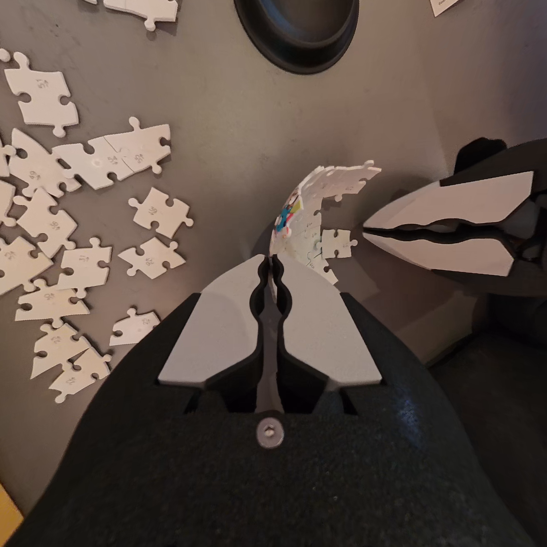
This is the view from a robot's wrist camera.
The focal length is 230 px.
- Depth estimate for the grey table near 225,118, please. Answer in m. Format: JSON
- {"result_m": 0.162}
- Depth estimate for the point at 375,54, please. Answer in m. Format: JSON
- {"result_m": 0.178}
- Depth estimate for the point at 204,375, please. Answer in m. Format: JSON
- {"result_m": 0.064}
